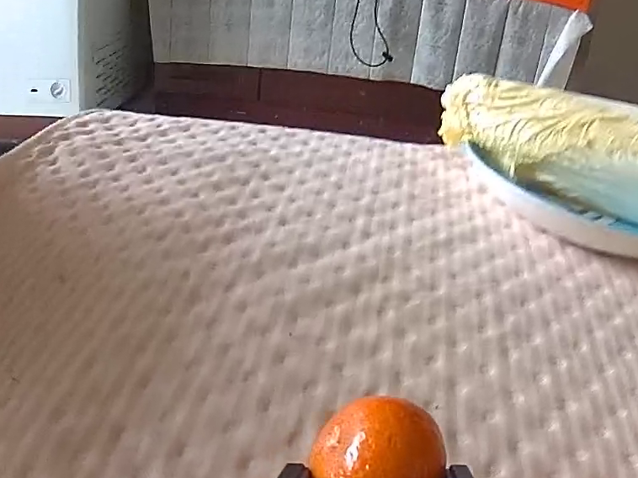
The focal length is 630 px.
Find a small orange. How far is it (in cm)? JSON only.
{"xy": [376, 460], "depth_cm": 14.1}
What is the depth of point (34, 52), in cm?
138.3
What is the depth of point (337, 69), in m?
1.621
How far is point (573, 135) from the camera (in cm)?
39.5
